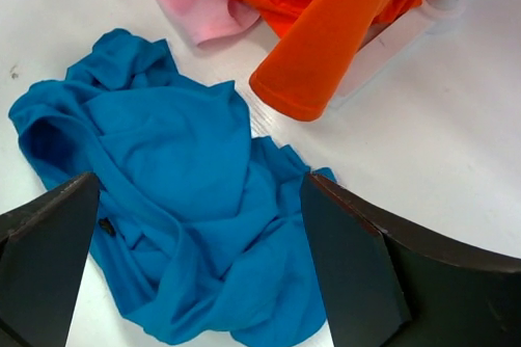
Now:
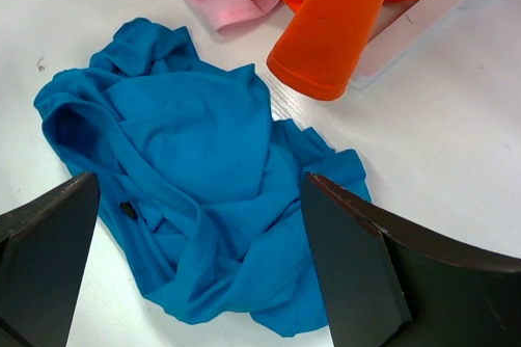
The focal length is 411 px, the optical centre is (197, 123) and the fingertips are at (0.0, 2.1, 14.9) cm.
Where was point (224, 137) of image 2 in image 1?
[204, 154]
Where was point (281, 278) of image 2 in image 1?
[262, 297]
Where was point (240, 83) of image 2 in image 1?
[221, 100]
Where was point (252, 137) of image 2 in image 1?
[232, 155]
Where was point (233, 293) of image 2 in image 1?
[215, 313]
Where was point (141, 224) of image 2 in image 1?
[120, 241]
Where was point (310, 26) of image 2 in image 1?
[297, 49]
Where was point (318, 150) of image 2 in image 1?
[295, 167]
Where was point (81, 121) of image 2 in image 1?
[58, 133]
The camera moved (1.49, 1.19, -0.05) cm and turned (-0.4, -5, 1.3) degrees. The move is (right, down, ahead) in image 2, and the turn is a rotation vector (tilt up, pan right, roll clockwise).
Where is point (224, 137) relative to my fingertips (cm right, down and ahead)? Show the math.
Same point in image 1: (204, 154)
Lens distortion: small
With the camera's turn undone = (204, 154) rotated by (0.4, 5, -1.3) degrees = (241, 151)
Shift in x = 241 − 224 = 17 px
Pixels from centre = 241 − 197 = 44 px
Depth = (focal length × move right − pixels from centre × move ahead) / shift = (411 × 1.49 − 44 × (-0.05)) / 17 = (612.39 − (-2.2)) / 17 = 614.59 / 17 = 36.2 cm
Right of the camera = (x − centre x) × depth / focal length = (224 − 197) × 36.2 / 411 = 2.4 cm
Down from the camera = (y − centre y) × depth / focal length = (137 − 123) × 36.2 / 411 = 1.2 cm
From the fingertips = (right, down, depth) − fingertips = (2.4, 1.2, 36.2) − (0.0, 2.1, 14.9) = (2.4, -0.9, 21.3) cm
Between the fingers? no
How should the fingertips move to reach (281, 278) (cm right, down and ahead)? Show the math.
Same point in image 1: (262, 297)
Lens distortion: small
With the camera's turn undone = (262, 297) rotated by (0.4, 5, -1.3) degrees = (303, 295)
Shift in x = 303 − 281 = 22 px
Pixels from centre = 303 − 197 = 106 px
Depth = (focal length × move right − pixels from centre × move ahead) / shift = (411 × 1.49 − 106 × (-0.05)) / 22 = (612.39 − (-5.3)) / 22 = 617.69 / 22 = 28.1 cm
Right of the camera = (x − centre x) × depth / focal length = (281 − 197) × 28.1 / 411 = 5.7 cm
Down from the camera = (y − centre y) × depth / focal length = (278 − 123) × 28.1 / 411 = 10.6 cm
From the fingertips = (right, down, depth) − fingertips = (5.7, 10.6, 28.1) − (0.0, 2.1, 14.9) = (5.7, 8.5, 13.2) cm
Between the fingers? no
